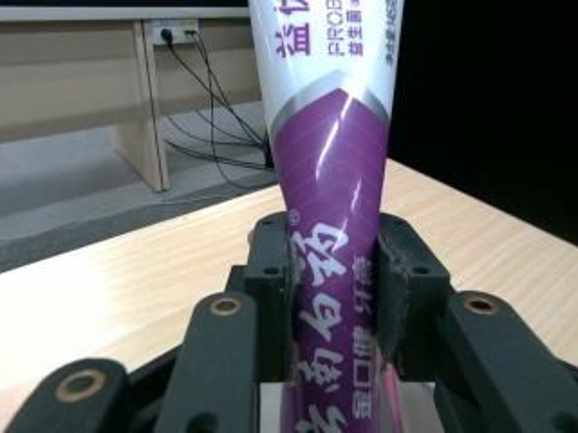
farther from camera (the surface at 29,157 vs the surface at 363,210): The surface at 29,157
nearer of the surface at 391,183 and the surface at 197,141: The surface at 391,183
farther item, the surface at 188,62 vs the surface at 114,163: The surface at 114,163
depth reading for the surface at 354,136: 0.09 metres
true distance the surface at 391,183 to the surface at 114,163: 1.74 metres
